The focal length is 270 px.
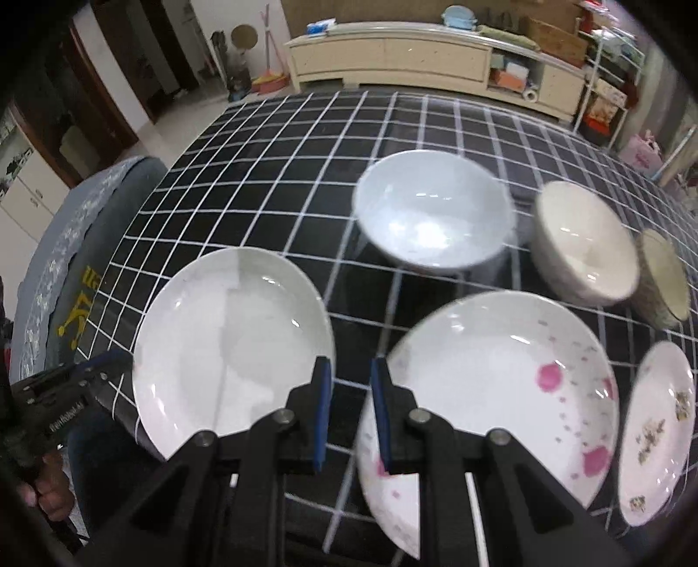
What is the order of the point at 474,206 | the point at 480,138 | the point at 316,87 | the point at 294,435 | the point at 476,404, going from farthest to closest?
the point at 316,87 > the point at 480,138 > the point at 474,206 > the point at 476,404 > the point at 294,435

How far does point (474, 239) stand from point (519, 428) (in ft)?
0.447

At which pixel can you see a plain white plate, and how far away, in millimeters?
(231,345), 180 millimeters

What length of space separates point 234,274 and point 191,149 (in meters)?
0.301

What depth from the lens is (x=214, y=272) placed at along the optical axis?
194 millimetres

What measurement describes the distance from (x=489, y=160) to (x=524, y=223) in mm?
89

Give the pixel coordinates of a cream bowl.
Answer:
(585,244)

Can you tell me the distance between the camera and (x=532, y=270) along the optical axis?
0.173m

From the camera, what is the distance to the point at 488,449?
58mm

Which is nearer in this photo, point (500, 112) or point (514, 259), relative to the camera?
point (514, 259)

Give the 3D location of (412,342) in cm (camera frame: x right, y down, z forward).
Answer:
(3.3, 2.5, 14.2)

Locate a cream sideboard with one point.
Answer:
(393, 57)

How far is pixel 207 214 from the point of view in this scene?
241 mm

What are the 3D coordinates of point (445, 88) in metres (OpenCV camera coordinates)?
(0.515, -1.145, 1.060)

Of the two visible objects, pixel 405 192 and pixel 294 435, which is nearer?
pixel 294 435

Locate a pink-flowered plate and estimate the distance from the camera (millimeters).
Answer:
(497,375), 144 millimeters

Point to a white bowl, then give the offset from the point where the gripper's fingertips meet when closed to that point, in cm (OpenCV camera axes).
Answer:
[430,210], offset (6.2, -10.5, 6.8)

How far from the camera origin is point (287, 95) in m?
0.352

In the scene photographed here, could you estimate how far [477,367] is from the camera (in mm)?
147

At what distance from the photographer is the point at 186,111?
1591mm

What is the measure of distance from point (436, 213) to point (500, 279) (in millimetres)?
72

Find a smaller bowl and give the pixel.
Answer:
(663, 275)

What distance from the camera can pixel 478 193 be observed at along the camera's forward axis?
0.568 feet
